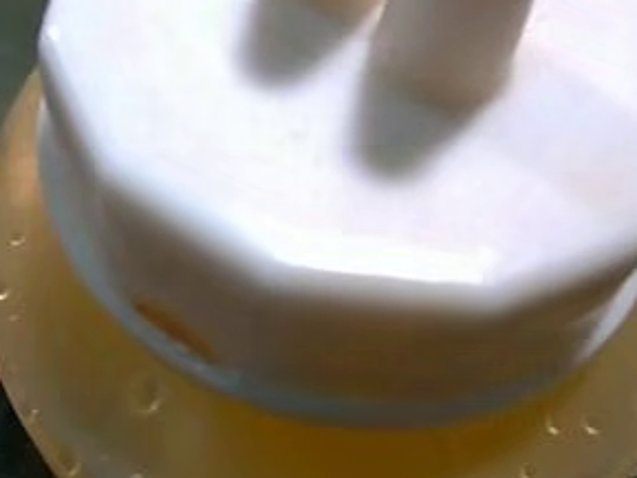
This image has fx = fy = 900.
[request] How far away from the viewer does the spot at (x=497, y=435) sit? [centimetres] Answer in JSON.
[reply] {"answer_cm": 5.9}
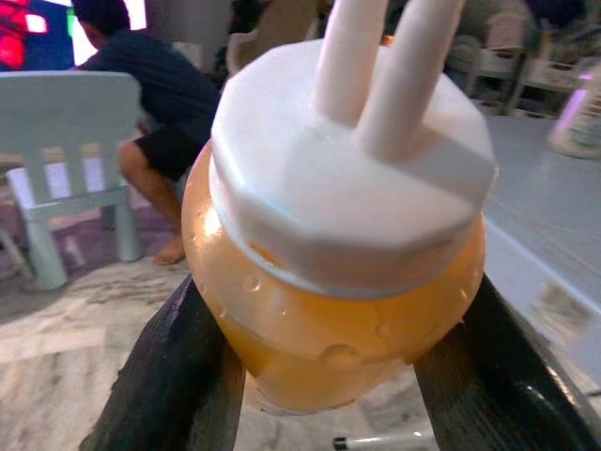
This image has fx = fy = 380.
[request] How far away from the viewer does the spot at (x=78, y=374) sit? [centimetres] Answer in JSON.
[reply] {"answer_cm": 92.9}
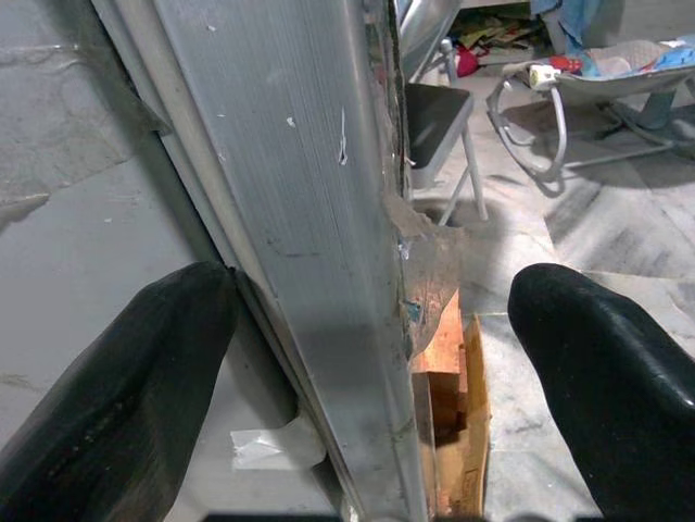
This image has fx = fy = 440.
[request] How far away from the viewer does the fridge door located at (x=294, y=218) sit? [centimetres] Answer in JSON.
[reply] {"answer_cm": 8.6}
